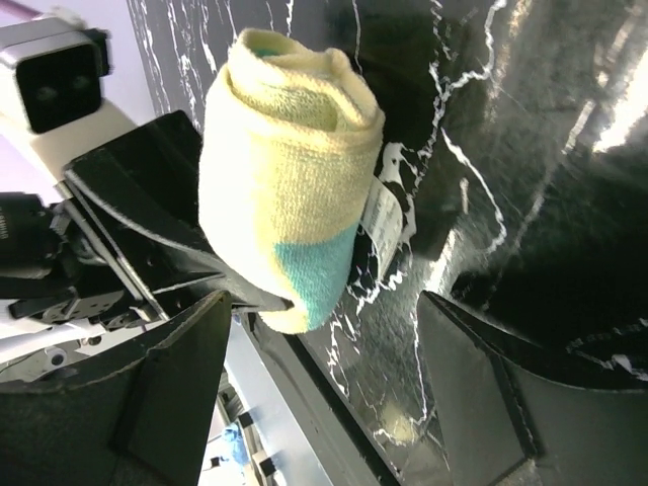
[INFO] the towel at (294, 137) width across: 2.5 inches
